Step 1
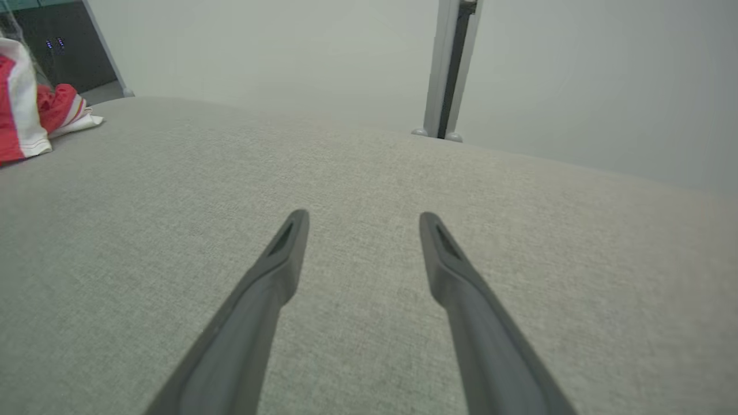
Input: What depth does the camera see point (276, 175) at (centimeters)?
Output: Maybe 26.2cm.
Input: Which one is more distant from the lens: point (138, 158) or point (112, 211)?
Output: Point (138, 158), I'd say.
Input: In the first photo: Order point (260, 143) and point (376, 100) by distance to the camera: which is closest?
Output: That's point (260, 143).
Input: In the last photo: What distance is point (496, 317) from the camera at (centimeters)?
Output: I'd estimate 6.6cm.
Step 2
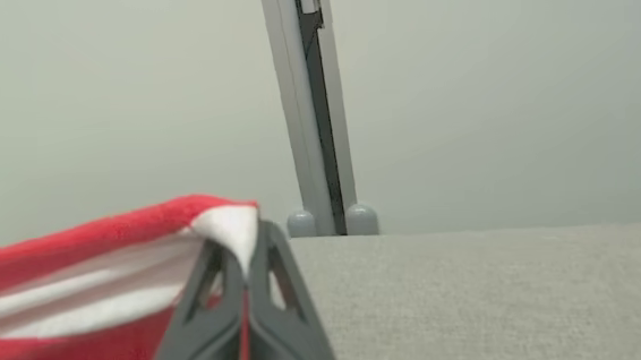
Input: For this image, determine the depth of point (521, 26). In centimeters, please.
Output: Roughly 61.5cm.
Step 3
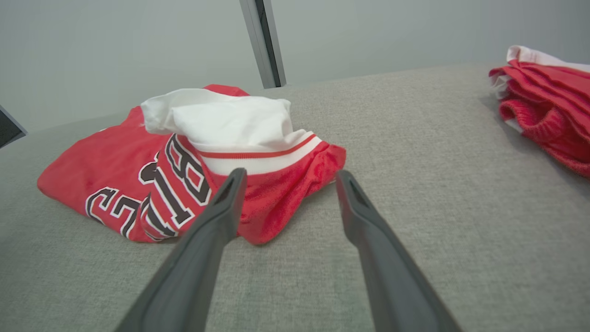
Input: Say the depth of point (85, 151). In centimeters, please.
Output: It's roughly 24.1cm from the lens.
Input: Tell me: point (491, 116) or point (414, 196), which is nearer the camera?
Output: Point (414, 196) is nearer.
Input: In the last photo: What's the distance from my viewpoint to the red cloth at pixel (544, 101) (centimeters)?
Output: Roughly 16.2cm.
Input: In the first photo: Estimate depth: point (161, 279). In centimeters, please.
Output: It's roughly 17.1cm from the lens.
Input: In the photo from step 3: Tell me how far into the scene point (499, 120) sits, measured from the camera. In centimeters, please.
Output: The camera is 20.2cm from point (499, 120).
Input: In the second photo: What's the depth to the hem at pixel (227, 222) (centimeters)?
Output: 10.0cm, roughly.
